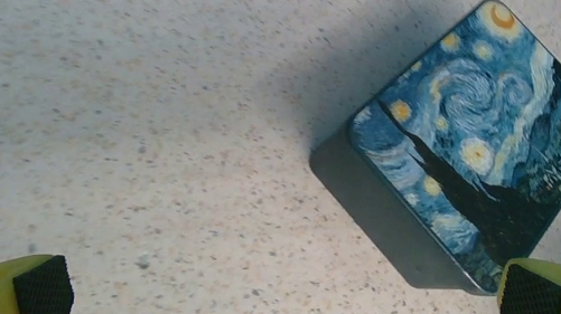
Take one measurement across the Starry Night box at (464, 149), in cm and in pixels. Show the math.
True size ≈ 12.7 cm
Edge pixels: (397, 77), (542, 234)
Size in the image = √((542 - 397)² + (234 - 77)²) = 214 px
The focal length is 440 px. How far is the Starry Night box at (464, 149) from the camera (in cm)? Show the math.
Depth = focal length · true size / size in the image = 440 · 12.7 / 214 = 26.1 cm
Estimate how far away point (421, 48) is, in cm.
37.9
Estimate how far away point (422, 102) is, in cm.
26.6
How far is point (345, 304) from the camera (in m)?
0.288
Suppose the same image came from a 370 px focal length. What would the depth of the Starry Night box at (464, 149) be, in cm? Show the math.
Depth = focal length · true size / size in the image = 370 · 12.7 / 214 = 22.0 cm
